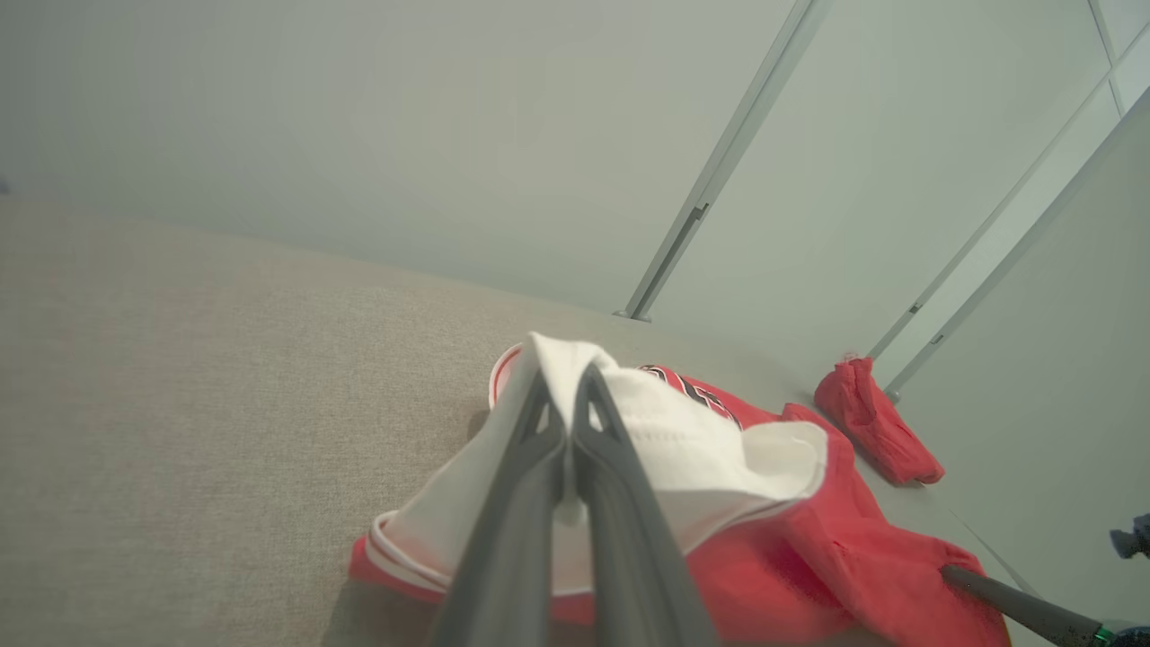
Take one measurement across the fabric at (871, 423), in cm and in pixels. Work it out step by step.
True size ≈ 14.4 cm
Opposite edges: (835, 367), (908, 480)
Size in pixels = √((908 − 835)² + (480 − 367)²) = 135 px
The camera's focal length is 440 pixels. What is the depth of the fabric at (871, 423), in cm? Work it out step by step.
Depth = focal length × true size ÷ size in pixels = 440 × 14.4 ÷ 135 = 46.9 cm
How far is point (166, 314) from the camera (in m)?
0.236
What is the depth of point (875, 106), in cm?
83.3
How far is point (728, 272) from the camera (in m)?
0.968
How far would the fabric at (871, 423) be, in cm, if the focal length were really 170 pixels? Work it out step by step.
Depth = focal length × true size ÷ size in pixels = 170 × 14.4 ÷ 135 = 18.1 cm
